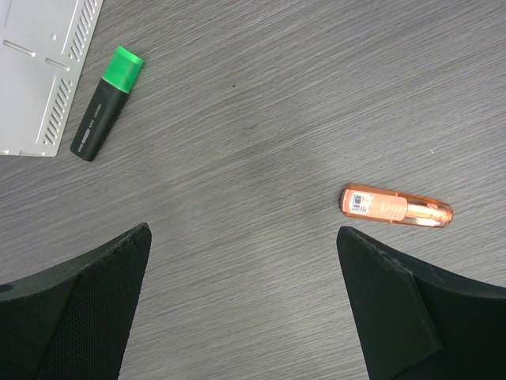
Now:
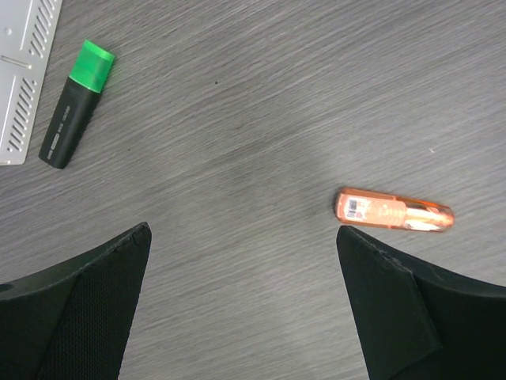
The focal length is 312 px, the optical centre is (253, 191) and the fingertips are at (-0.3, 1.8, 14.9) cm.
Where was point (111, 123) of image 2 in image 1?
[137, 121]
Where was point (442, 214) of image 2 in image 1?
[442, 210]
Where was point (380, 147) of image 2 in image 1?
[384, 147]
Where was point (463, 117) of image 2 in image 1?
[462, 121]
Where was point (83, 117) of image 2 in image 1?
[112, 115]
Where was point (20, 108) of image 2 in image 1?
[56, 106]
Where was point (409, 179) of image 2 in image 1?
[411, 177]
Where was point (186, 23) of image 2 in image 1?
[208, 32]
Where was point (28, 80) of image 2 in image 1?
[65, 81]
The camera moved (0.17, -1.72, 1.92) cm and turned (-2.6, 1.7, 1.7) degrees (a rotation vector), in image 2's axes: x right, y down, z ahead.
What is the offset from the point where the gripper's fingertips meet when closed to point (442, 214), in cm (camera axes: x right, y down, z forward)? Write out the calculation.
Match in image 1: (442, 210)
Lens distortion: small
Corrected for the turn = (442, 210) rotated by (2.6, -1.7, -1.7) degrees = (430, 190)
Parallax in y = 190 − 214 = -24 px
Pixels from centre = 190 − 191 = -1 px
Depth = (focal length × move down − pixels from centre × move ahead) ÷ parallax = (312 × (-1.72) − (-1) × 1.92) ÷ (-24) = (-536.64 − (-1.92)) ÷ (-24) = -534.72 ÷ (-24) = 22.3 cm
Right of the camera ≈ 13.7 cm
Down from the camera ≈ 1.6 cm
Offset = (right, down, depth) − fingertips = (13.7, 1.6, 22.3) − (-0.3, 1.8, 14.9) = (14.0, -0.2, 7.4) cm
Between the fingers? no
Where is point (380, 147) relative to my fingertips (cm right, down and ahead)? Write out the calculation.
Match in image 1: (384, 147)
Lens distortion: small
Corrected for the turn = (384, 147) rotated by (2.6, -1.7, -1.7) degrees = (373, 129)
Parallax in y = 129 − 147 = -18 px
Pixels from centre = 129 − 191 = -62 px
Depth = (focal length × move down − pixels from centre × move ahead) ÷ parallax = (312 × (-1.72) − (-62) × 1.92) ÷ (-18) = (-536.64 − (-119.04)) ÷ (-18) = -417.6 ÷ (-18) = 23.2 cm
Right of the camera = (x − centre x) × depth ÷ focal length = (380 − 253) × 23.2 ÷ 312 = 9.4 cm
Down from the camera = (y − centre y) × depth ÷ focal length = (147 − 191) × 23.2 ÷ 312 = -3.3 cm
Offset = (right, down, depth) − fingertips = (9.4, -3.3, 23.2) − (-0.3, 1.8, 14.9) = (9.7, -5.1, 8.3) cm
Between the fingers? no
